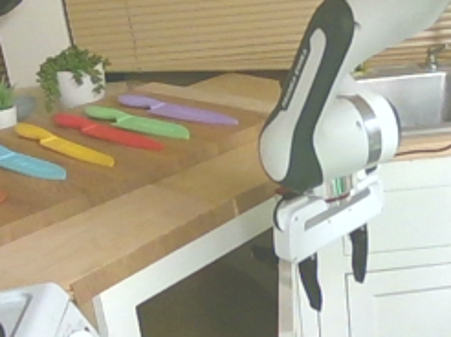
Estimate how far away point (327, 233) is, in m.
1.019
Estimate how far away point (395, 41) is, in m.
0.751
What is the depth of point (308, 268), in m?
1.021
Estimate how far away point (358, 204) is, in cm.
105.7
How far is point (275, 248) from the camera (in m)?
0.990
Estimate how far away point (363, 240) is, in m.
1.092
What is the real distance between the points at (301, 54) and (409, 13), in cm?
12.9
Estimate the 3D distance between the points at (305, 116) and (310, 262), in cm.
28.9
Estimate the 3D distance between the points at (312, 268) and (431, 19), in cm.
42.2
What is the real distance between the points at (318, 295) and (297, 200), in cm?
15.3
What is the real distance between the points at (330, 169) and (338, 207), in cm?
18.1
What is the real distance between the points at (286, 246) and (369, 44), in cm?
33.8
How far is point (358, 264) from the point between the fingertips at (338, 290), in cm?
4.9
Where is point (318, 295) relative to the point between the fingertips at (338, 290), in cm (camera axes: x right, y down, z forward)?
-3.0, 0.0, -4.6
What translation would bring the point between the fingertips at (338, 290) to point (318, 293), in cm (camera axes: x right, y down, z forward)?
-3.0, -0.3, -4.8
